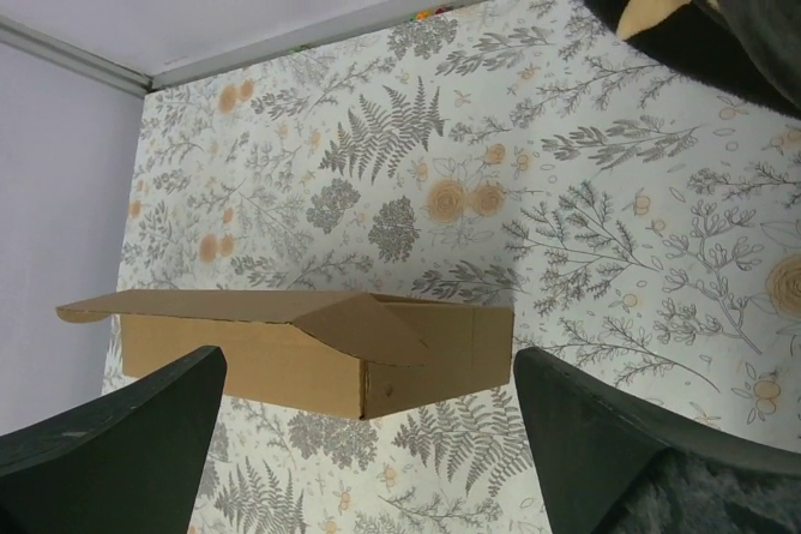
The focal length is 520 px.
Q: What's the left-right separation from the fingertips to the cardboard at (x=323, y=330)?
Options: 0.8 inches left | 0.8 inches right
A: 0.8 inches left
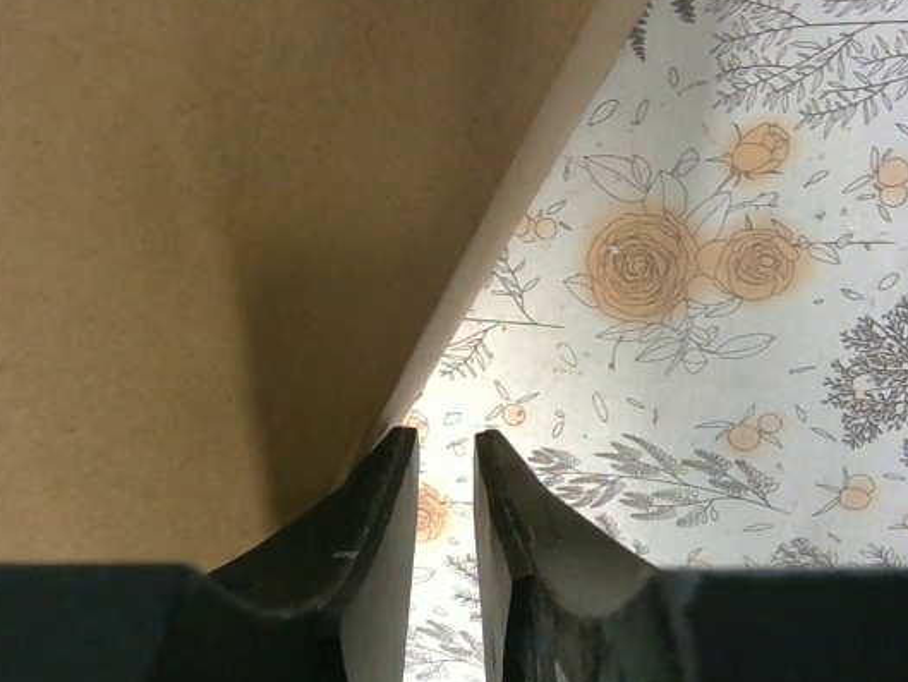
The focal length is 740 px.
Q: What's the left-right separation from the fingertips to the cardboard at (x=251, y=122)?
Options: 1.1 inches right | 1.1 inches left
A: 1.1 inches left
